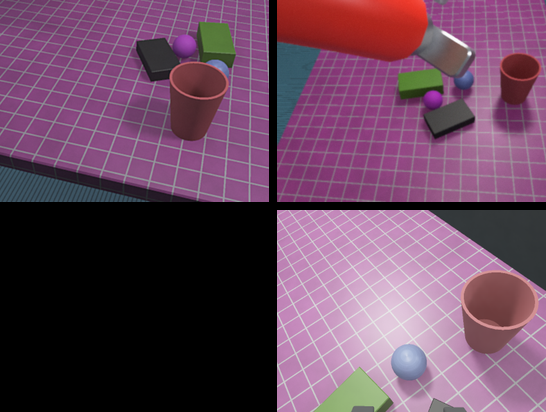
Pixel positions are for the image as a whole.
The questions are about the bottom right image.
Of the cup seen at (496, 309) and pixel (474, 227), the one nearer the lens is the cup seen at (496, 309).
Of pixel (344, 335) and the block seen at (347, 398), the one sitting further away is pixel (344, 335).
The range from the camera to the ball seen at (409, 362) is 27.0 centimeters.
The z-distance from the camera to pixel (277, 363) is 33.0 centimeters.
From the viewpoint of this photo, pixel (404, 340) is 33.0 centimeters away.
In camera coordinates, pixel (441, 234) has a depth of 43.0 centimeters.
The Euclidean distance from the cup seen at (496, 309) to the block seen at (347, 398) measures 20.7 centimeters.
